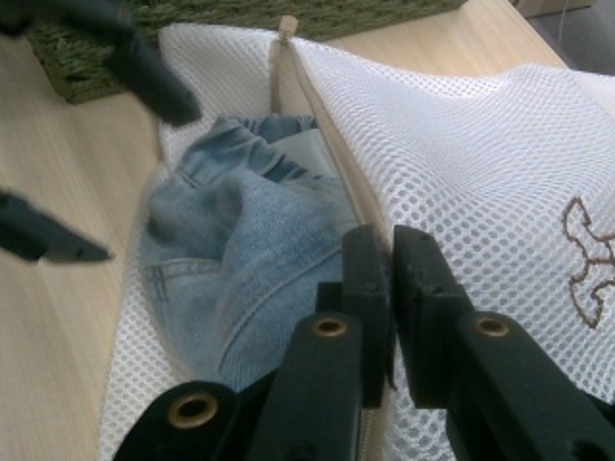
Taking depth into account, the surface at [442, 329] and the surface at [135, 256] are 198 millimetres apart.
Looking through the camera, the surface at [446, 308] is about 73 millimetres away.
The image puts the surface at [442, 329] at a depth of 73 millimetres.
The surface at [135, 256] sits 234 millimetres from the camera.
